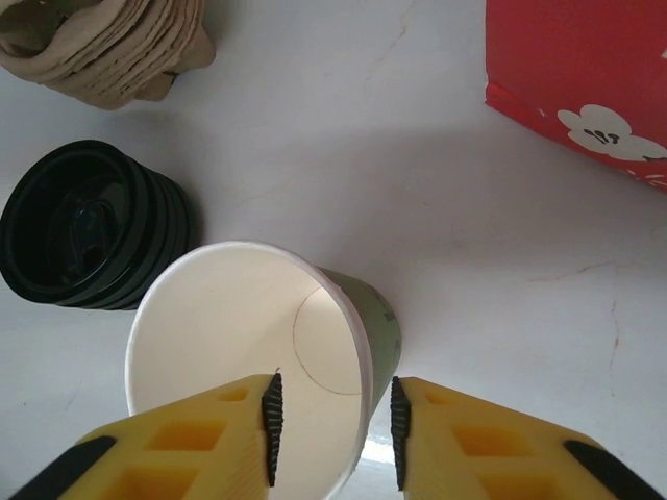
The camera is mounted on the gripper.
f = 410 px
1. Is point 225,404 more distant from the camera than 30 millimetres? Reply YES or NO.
YES.
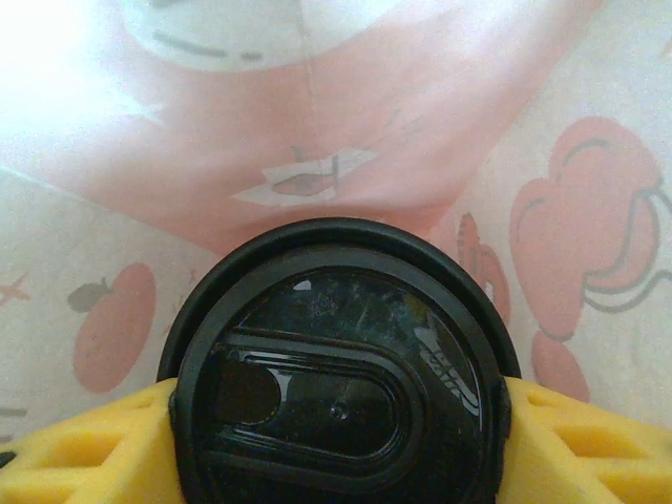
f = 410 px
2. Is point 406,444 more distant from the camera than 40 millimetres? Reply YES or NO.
YES.
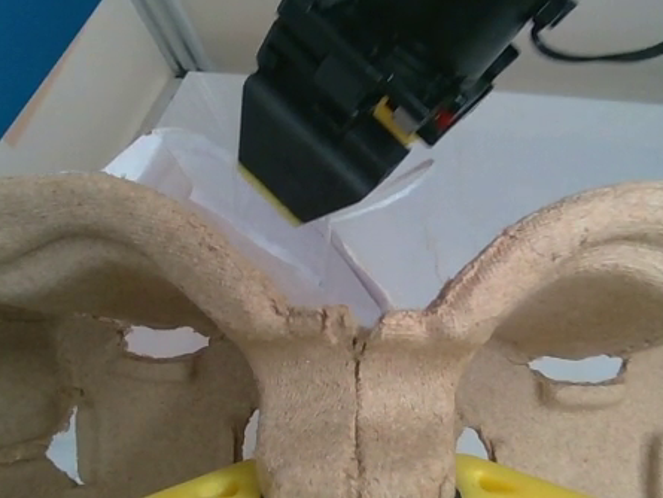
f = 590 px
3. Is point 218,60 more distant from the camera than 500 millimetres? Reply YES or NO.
YES.
